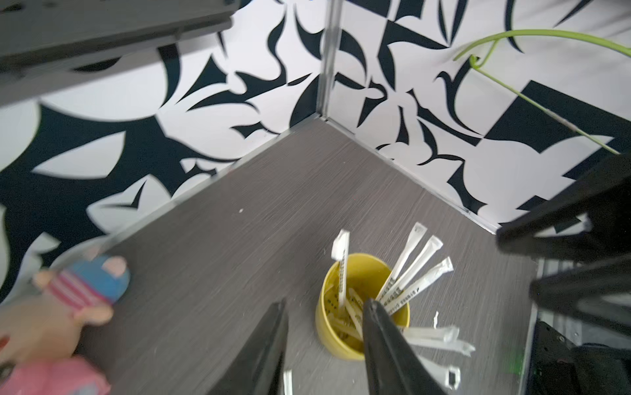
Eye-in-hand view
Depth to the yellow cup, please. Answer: About 330mm
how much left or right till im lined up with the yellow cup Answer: Right 68mm
